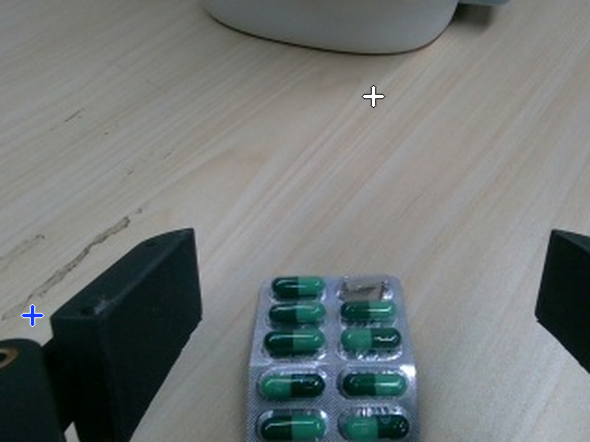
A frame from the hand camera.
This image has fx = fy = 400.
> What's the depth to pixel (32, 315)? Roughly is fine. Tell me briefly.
Pixel (32, 315) sits about 0.17 m away.
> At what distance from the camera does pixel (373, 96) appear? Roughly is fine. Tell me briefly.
Depth: 0.23 m.
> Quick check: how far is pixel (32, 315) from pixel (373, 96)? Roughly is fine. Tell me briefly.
Somewhere around 0.20 m.
